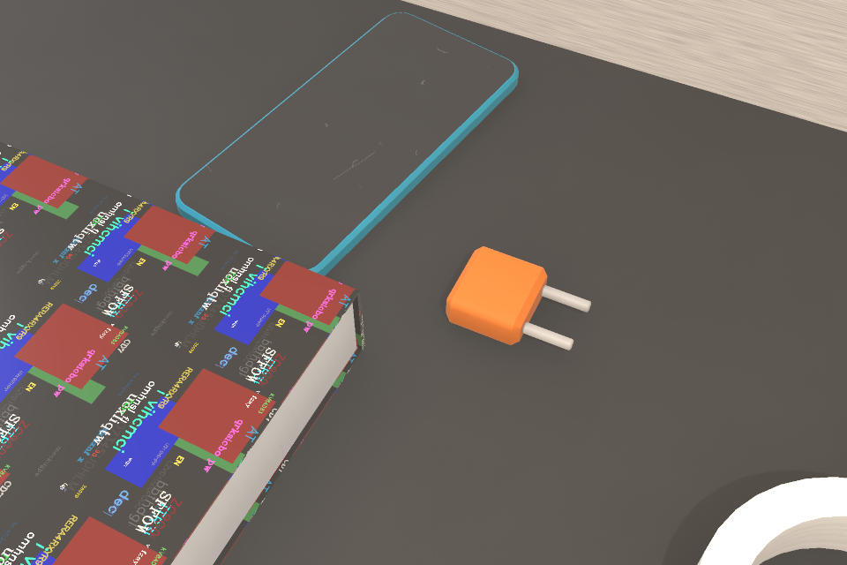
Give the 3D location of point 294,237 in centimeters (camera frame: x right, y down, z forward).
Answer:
(-5.1, -1.8, 39.2)

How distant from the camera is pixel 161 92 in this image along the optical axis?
457 mm

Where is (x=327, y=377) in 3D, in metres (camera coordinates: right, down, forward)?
(-0.034, 0.033, 0.351)

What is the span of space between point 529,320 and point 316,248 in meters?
0.09

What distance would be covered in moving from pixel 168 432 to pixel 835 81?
1.723 feet

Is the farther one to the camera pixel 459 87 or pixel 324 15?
pixel 324 15

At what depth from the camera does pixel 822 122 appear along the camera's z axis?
682 millimetres

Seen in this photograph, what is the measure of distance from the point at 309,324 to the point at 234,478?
0.187ft

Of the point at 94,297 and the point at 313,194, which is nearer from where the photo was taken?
the point at 94,297

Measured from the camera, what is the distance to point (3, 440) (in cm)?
30.6

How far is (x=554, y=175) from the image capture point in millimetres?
424

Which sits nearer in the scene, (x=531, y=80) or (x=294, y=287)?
(x=294, y=287)

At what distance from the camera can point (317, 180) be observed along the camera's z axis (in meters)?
0.41

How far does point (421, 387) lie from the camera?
1.178 feet

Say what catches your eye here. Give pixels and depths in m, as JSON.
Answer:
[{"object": "charger", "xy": [505, 298], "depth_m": 0.365}]

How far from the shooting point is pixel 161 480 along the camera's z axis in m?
0.30

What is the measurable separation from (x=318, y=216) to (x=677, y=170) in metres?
0.15

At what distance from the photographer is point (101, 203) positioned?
0.37 meters
